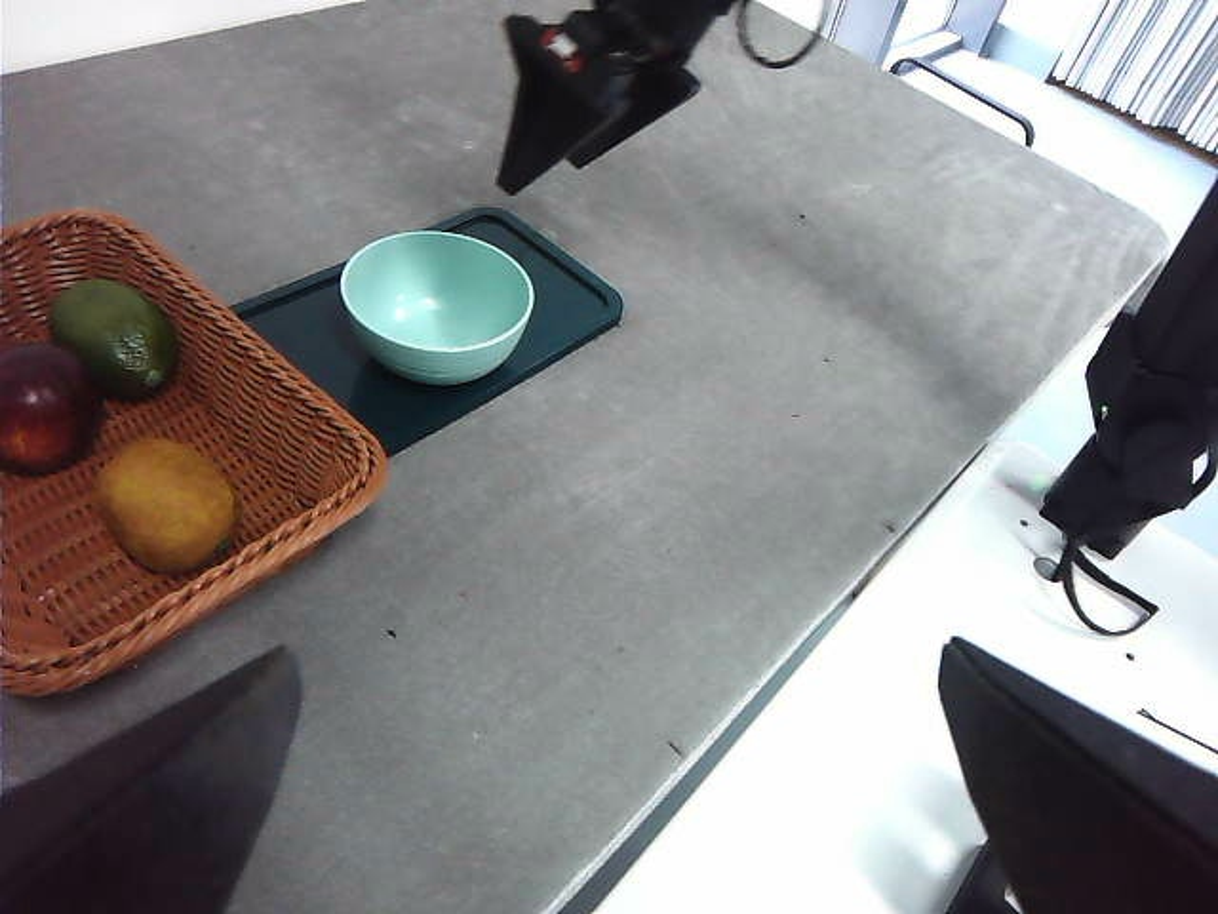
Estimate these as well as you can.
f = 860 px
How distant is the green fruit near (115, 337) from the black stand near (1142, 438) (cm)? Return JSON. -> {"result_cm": 58.9}
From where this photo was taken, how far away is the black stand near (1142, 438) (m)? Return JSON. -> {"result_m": 0.513}
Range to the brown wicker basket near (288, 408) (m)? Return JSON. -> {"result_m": 0.474}
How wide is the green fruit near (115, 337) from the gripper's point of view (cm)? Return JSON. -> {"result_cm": 5.1}
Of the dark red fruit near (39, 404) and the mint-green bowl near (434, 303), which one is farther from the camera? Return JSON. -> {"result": "mint-green bowl"}
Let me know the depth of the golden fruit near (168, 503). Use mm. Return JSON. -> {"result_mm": 420}
